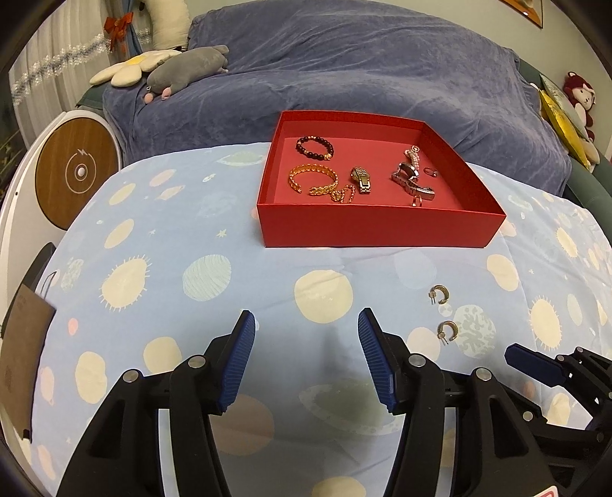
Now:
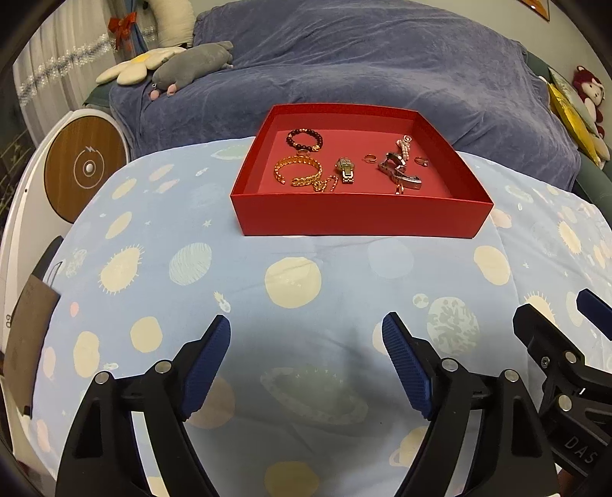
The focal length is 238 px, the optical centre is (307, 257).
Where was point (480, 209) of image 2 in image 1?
[493, 220]
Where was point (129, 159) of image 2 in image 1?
[122, 164]
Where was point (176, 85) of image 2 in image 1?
[171, 89]
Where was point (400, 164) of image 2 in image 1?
[413, 175]
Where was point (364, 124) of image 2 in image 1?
[372, 134]
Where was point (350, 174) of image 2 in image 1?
[368, 185]
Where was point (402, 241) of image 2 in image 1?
[423, 252]
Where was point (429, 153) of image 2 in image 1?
[437, 163]
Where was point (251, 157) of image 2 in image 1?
[269, 164]
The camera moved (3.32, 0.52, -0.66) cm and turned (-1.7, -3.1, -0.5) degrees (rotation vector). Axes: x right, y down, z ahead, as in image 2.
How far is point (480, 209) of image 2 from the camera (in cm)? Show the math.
Same point in image 1: (493, 220)
Lens distortion: too large to triangulate
Estimated depth ≈ 17.4 cm
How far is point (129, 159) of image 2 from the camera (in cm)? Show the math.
Same point in image 1: (122, 164)
Lens distortion: too large to triangulate
Estimated depth ≈ 79.3 cm
